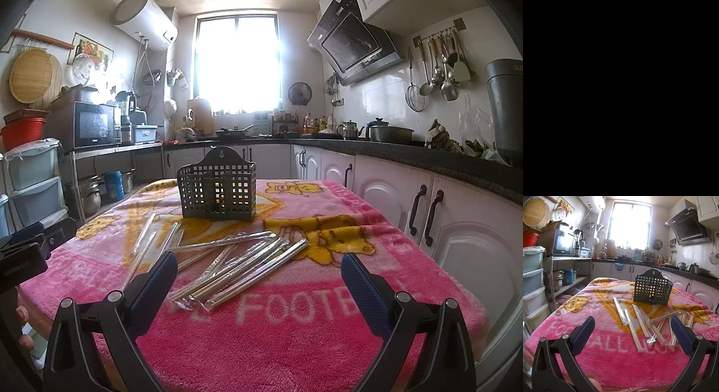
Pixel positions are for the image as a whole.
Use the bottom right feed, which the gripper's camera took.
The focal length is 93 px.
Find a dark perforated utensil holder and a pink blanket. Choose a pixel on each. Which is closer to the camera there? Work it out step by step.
Dark perforated utensil holder: at (652, 290), depth ≈ 42.9 cm
Pink blanket: at (608, 362), depth ≈ 14.4 cm
Comparison: 14.4 < 42.9
Closer to the camera: pink blanket
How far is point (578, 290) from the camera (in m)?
1.24
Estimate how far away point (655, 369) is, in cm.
13.5
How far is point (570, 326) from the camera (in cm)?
21.3
